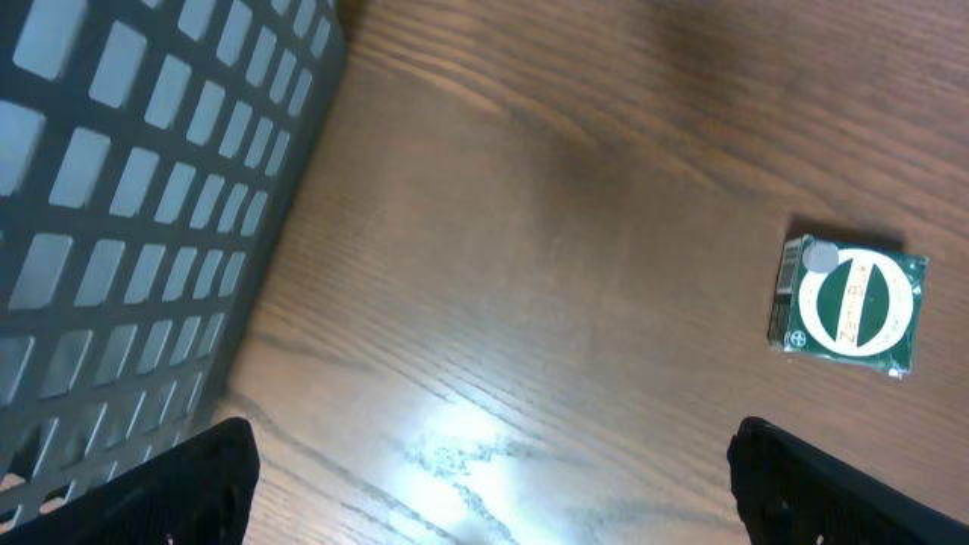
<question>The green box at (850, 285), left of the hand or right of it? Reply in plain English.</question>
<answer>Looks like right.</answer>
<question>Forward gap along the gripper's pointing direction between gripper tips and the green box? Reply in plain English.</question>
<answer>That'd be 158 millimeters.</answer>
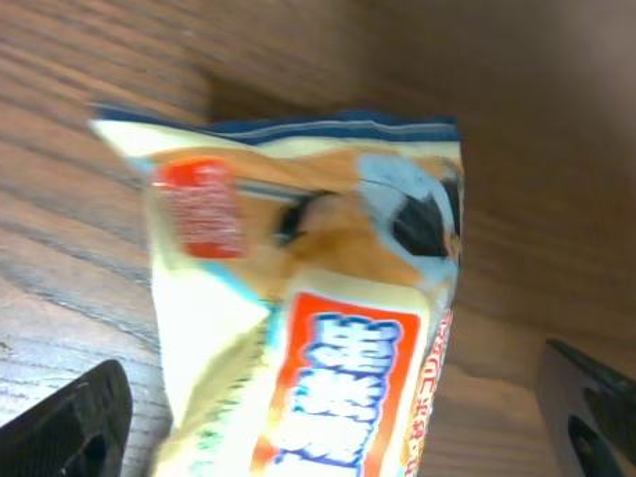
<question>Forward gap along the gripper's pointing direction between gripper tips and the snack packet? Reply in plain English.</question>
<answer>That'd be 18 millimeters.</answer>
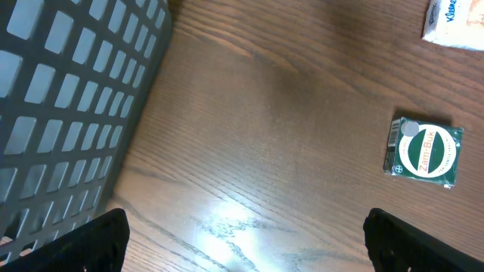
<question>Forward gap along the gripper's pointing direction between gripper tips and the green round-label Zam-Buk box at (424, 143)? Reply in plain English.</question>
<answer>That'd be 158 millimeters.</answer>
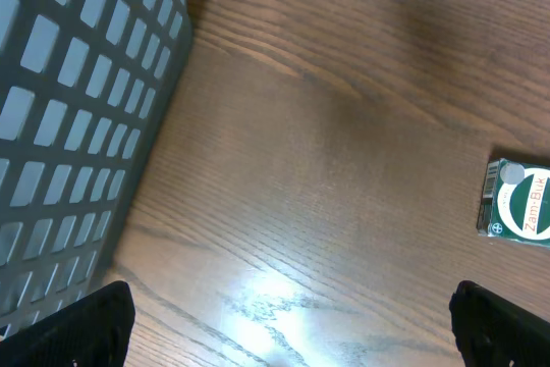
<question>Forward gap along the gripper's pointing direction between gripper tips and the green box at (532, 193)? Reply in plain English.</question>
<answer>That'd be 158 millimeters.</answer>
